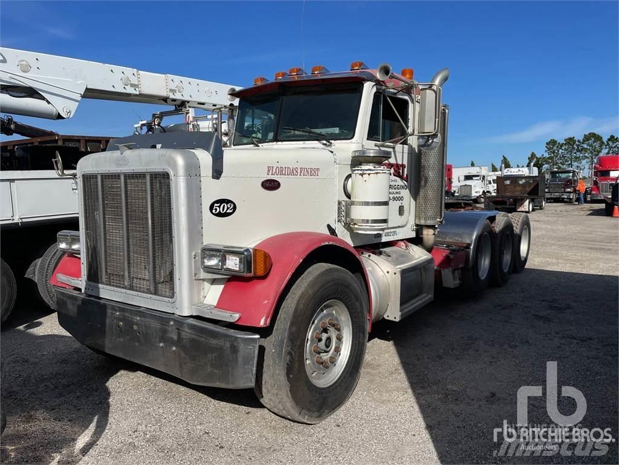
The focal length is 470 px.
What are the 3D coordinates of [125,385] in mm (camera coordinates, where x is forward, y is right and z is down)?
(4004, -1582, 1312)

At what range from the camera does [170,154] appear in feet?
9.84

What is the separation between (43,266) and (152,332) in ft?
11.6

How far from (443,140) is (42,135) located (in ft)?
19.6

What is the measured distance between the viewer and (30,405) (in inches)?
145

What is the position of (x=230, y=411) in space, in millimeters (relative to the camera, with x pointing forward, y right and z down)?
(3564, -604, 1367)

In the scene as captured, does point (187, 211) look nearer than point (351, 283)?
Yes

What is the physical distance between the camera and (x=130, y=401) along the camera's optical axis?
3723 millimetres

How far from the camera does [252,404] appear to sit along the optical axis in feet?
12.0

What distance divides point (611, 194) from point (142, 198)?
23843 mm

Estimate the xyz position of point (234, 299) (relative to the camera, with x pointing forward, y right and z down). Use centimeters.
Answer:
(305, -49, 44)

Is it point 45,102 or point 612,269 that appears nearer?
point 45,102

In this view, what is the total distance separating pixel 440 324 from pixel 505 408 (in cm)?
206

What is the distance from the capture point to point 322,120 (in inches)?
176

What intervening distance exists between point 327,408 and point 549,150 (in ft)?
245

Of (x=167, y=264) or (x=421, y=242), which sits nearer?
(x=167, y=264)

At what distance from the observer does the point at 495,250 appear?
7176mm

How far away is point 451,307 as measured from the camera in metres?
6.40

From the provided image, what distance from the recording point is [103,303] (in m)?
3.42

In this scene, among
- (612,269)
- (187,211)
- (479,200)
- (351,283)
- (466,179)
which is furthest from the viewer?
(466,179)

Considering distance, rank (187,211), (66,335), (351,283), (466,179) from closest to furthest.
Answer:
1. (187,211)
2. (351,283)
3. (66,335)
4. (466,179)

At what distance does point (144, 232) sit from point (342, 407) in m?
2.00

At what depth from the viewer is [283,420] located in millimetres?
3451
